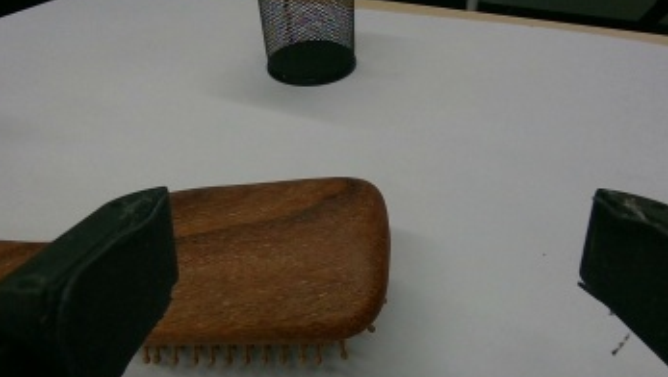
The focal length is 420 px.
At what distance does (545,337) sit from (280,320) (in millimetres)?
118

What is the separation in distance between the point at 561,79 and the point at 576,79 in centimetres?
1.3

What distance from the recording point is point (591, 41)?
1.330 ft

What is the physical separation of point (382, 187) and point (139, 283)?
19.7 centimetres

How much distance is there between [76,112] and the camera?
341 mm

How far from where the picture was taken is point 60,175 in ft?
0.919

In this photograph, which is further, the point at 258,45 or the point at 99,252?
the point at 258,45

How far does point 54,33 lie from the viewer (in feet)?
1.556

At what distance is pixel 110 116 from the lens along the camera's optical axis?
33.6 centimetres

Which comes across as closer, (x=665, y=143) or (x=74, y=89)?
(x=665, y=143)

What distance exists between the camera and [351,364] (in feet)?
0.581

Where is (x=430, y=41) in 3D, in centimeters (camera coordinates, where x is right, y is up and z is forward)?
(9.8, 15.0, 42.0)

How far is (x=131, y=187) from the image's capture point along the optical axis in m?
0.269

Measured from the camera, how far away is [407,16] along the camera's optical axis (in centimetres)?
47.4

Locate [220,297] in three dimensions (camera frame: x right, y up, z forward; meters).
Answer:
(-0.041, -0.039, 0.152)

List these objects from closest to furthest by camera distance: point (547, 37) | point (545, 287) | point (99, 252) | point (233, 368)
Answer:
point (99, 252), point (233, 368), point (545, 287), point (547, 37)

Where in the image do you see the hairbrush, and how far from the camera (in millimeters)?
(260,256), 159 millimeters
